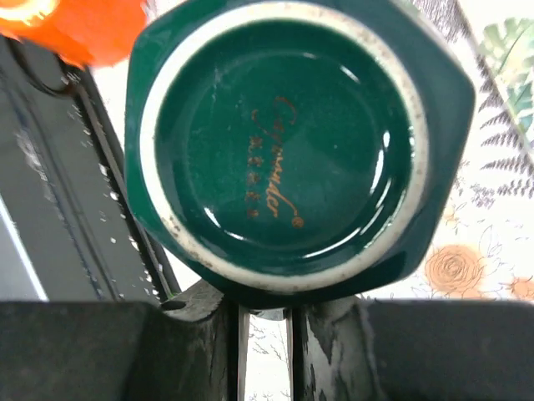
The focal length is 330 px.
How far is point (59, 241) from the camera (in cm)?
32.2
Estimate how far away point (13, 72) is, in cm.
30.4
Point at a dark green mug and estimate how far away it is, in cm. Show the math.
Location: (297, 129)
Edges: (126, 154), (460, 154)
Size in the image = 460 - 126 = 334 px
True size ≈ 7.0 cm
Depth = focal length * true size / size in the image = 330 * 7.0 / 334 = 6.9 cm
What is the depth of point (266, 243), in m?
0.07
